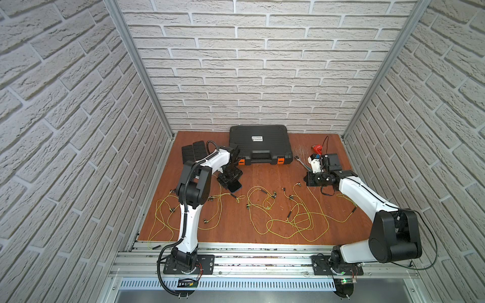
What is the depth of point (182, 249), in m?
0.642
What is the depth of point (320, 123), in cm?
120.5
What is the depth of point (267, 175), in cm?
104.0
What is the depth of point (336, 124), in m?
1.213
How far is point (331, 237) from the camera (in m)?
0.835
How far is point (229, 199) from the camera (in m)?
0.944
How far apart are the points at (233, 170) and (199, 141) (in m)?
0.426
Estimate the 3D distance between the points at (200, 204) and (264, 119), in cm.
75.4
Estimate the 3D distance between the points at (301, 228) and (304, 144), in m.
0.549
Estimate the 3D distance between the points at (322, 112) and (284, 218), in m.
0.687
